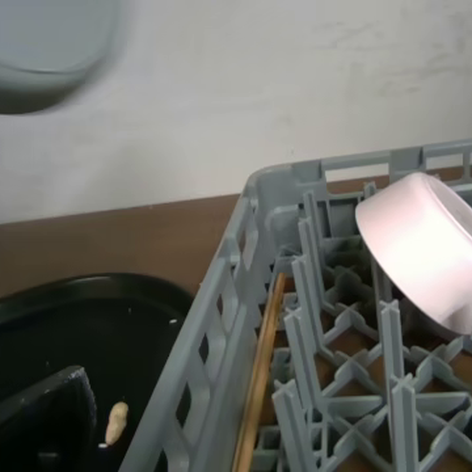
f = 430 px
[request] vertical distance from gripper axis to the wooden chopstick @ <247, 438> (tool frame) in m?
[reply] 0.14 down
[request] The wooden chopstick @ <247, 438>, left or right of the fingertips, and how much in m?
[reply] 0.03 left
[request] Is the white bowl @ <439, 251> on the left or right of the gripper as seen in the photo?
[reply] right
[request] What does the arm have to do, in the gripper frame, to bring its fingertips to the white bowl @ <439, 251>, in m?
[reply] 0.09 right, then 0.04 down, then 0.16 forward
